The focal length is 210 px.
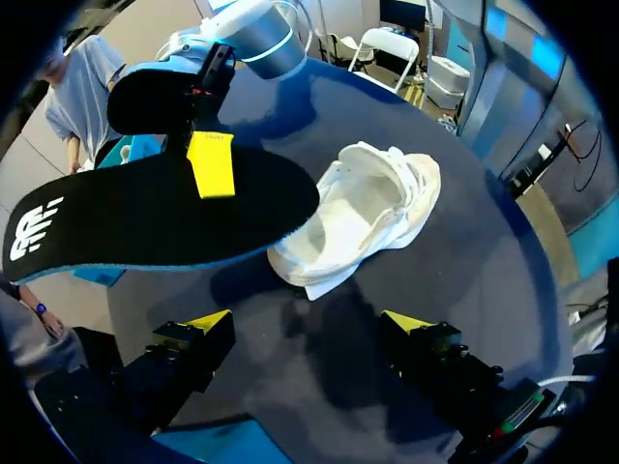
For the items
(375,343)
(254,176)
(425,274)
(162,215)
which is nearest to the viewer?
(162,215)

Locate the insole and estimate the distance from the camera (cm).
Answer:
[145,222], 7.5 cm

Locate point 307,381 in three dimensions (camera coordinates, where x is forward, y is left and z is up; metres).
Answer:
(0.234, 0.001, -0.202)

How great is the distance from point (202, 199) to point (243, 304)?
0.230 m

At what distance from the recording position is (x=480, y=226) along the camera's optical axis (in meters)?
0.262

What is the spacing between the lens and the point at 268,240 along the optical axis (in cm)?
10.8

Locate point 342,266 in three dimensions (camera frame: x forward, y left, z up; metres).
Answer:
(0.205, -0.036, -0.030)

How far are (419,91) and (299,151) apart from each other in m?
2.142

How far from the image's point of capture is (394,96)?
1.337 feet

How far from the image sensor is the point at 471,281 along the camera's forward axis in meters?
0.238

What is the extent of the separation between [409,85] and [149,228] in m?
2.520

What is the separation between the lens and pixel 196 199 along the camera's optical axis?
0.097 m

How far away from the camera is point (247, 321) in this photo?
278 mm

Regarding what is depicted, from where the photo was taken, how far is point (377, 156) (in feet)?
0.499

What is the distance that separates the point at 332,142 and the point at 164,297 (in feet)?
1.476

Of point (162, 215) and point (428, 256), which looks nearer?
point (162, 215)

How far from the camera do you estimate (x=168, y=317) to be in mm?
300

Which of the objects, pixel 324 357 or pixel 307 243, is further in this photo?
pixel 324 357
